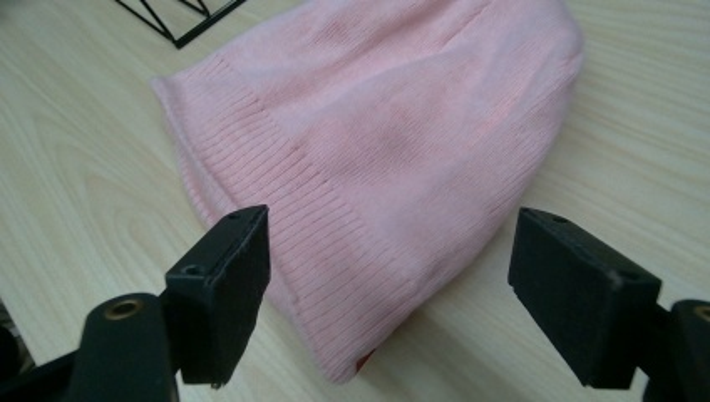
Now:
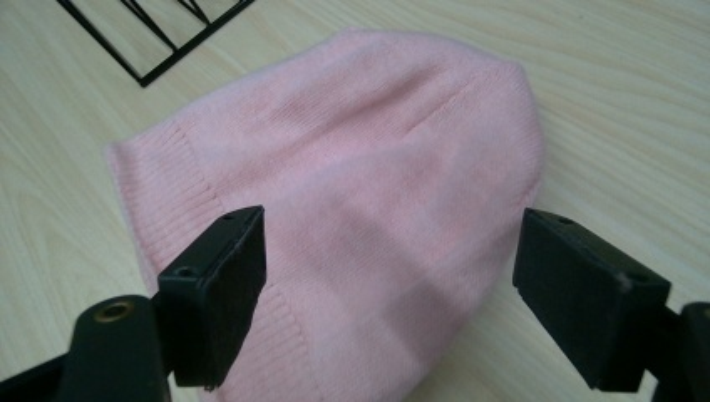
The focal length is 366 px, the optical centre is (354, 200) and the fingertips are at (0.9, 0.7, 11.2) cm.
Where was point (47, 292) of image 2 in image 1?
[87, 225]
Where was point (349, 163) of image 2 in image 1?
[388, 74]
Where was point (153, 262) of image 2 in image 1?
[205, 164]
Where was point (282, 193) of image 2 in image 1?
[326, 105]
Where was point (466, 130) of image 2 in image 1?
[499, 35]
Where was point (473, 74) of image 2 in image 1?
out of view
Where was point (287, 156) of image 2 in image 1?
[330, 74]
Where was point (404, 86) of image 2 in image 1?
[438, 1]
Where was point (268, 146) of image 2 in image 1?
[313, 64]
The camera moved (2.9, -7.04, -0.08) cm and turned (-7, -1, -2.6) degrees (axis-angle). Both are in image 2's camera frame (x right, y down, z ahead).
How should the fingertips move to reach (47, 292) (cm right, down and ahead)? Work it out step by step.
Same point in image 1: (87, 225)
Lens distortion: small
Corrected for the turn = (87, 225) rotated by (7, 1, 2.6) degrees = (97, 168)
Parallax in y = 168 - 292 = -124 px
Pixels from centre = 168 - 200 = -32 px
Depth = (focal length * move down - pixels from centre * move ahead) / parallax = (366 * (-7.04) - (-32) * (-0.08)) / (-124) = (-2576.64 - 2.56) / (-124) = -2579.2 / (-124) = 20.8 cm
Right of the camera ≈ -17.7 cm
Down from the camera ≈ 5.3 cm
Offset = (right, down, depth) - fingertips = (-17.7, 5.3, 20.8) - (0.9, 0.7, 11.2) = (-18.6, 4.6, 9.6) cm
Would the fingertips close on that exact spot? no
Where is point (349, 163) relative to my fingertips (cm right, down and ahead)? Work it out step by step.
Same point in image 1: (388, 74)
Lens distortion: small
Corrected for the turn = (388, 74) rotated by (7, 1, 2.6) degrees = (403, 23)
Parallax in y = 23 - 163 = -140 px
Pixels from centre = 23 - 200 = -177 px
Depth = (focal length * move down - pixels from centre * move ahead) / parallax = (366 * (-7.04) - (-177) * (-0.08)) / (-140) = (-2576.64 - 14.16) / (-140) = -2590.8 / (-140) = 18.5 cm
Right of the camera = (x - centre x) * depth / focal length = (349 - 354) * 18.5 / 366 = -0.3 cm
Down from the camera = (y - centre y) * depth / focal length = (163 - 200) * 18.5 / 366 = -1.9 cm
Offset = (right, down, depth) - fingertips = (-0.3, -1.9, 18.5) - (0.9, 0.7, 11.2) = (-1.2, -2.6, 7.3) cm
Would the fingertips close on that exact spot? no
